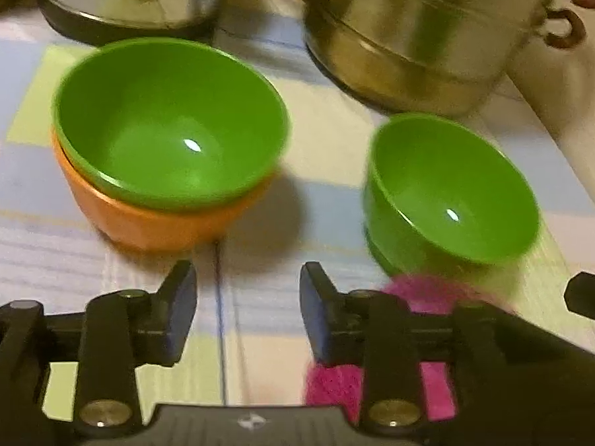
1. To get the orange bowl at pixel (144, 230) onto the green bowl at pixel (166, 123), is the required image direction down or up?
up
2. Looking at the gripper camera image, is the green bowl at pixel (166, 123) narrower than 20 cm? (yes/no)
yes
